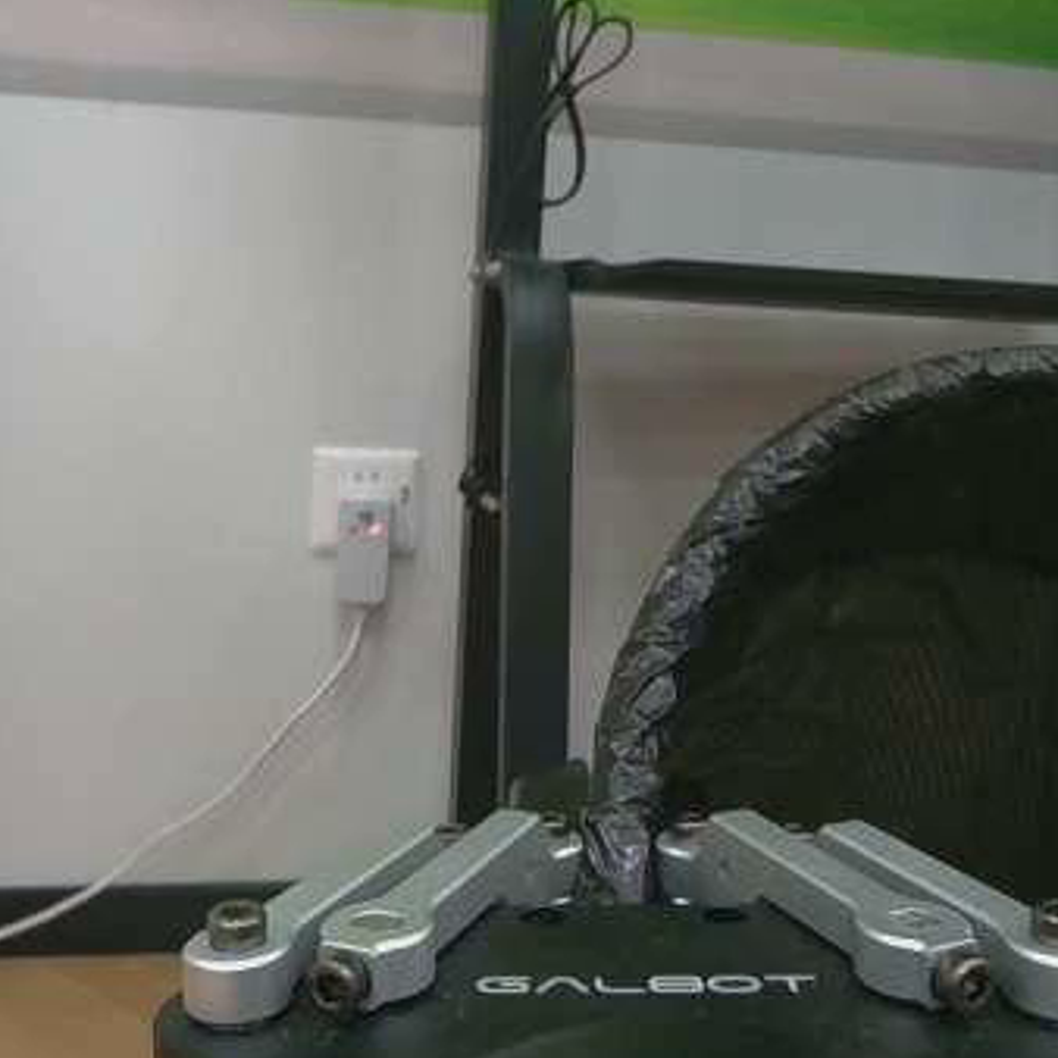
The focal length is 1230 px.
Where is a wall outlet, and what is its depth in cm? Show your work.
Location: (345, 474)
Edges: (311, 500), (417, 500)
Apparent size = 417 - 311 = 106 px
Physical size ~ 8.5 cm
Depth = focal length * physical size / apparent size = 1230 * 8.5 / 106 = 98.6 cm
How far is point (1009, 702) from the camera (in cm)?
26.5
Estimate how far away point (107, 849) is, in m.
1.023
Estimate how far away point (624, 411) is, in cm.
102.7
